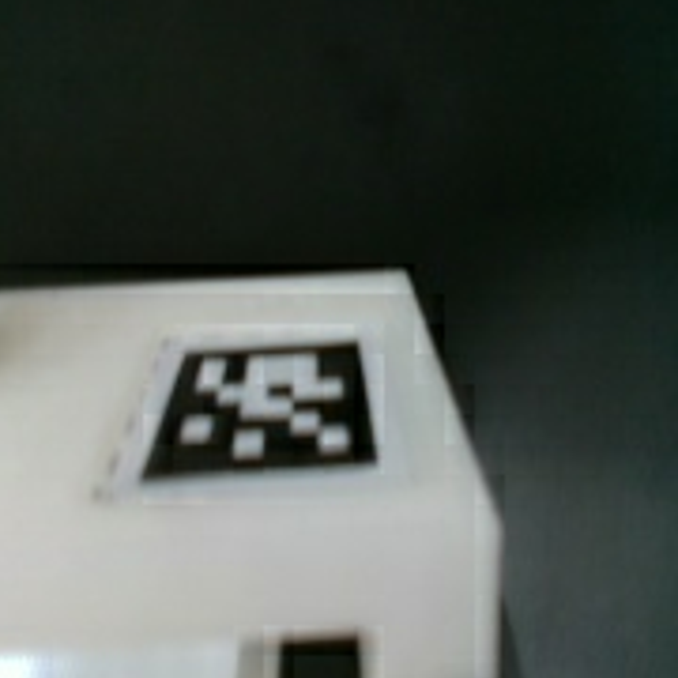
Guess how far the spot at (24, 133) is from the lens. approximately 3.2 in
What's the range from the camera to the spot at (487, 276)? approximately 3.5 in
The spot at (212, 227) — depth? approximately 3.4 in
If I drew a straight line from the spot at (111, 163) to the spot at (24, 133), how long would it be? approximately 0.5 in
How far is the spot at (487, 276) away from the spot at (212, 227)? approximately 1.6 in
Camera distance of the spot at (209, 62)? approximately 3.2 in
